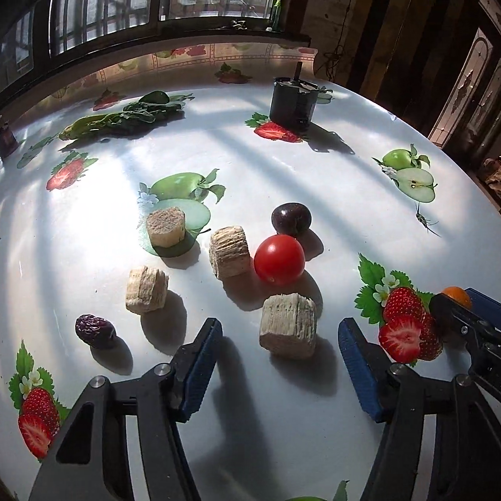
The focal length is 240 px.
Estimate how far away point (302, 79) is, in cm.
41.3
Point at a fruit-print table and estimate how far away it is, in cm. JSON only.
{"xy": [319, 174], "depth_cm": 21.7}
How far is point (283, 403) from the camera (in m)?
0.106
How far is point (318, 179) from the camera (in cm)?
21.1
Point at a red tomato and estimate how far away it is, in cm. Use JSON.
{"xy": [279, 259], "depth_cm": 12.7}
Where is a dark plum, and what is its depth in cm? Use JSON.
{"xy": [291, 219], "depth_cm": 15.2}
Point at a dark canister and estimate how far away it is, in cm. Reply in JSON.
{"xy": [291, 103], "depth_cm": 24.1}
